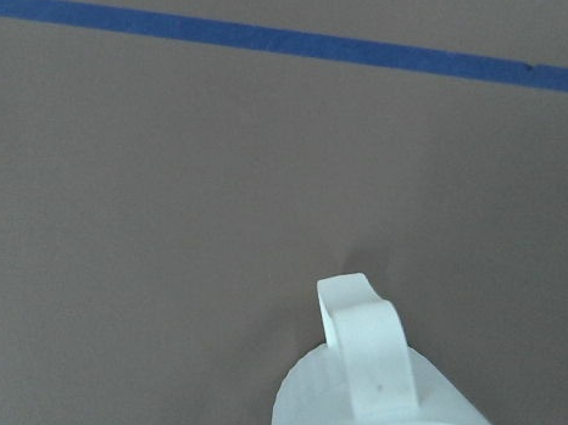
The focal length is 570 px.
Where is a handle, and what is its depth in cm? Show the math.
Location: (362, 325)
Edges: (337, 351), (403, 335)
Size in the image = √((403 - 337)² + (351 - 335)²) = 68 px
Physical size ≈ 1.9 cm
Depth = focal length × physical size / size in the image = 570 × 1.9 / 68 = 15.9 cm
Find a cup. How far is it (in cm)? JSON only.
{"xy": [362, 390], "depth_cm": 16.0}
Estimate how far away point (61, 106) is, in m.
0.238
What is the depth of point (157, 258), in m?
0.241
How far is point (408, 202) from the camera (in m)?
0.238
